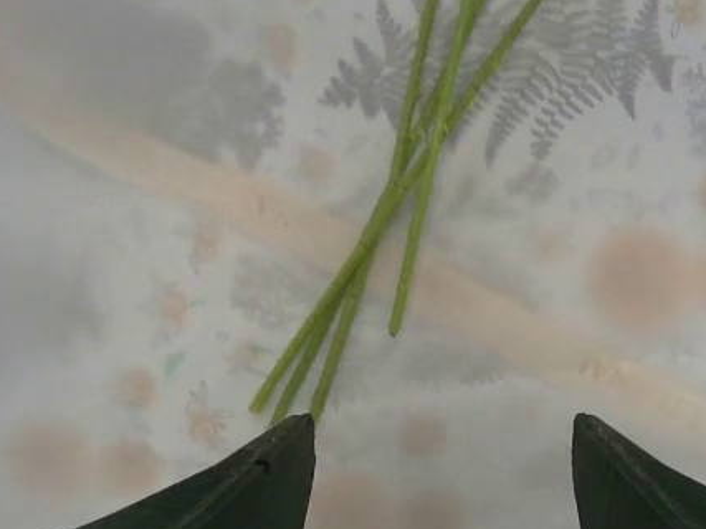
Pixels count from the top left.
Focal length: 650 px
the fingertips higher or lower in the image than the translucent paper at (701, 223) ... Lower.
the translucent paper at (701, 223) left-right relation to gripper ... Right.
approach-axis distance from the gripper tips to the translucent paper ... 5.7 inches.
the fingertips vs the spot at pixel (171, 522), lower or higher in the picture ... Higher.
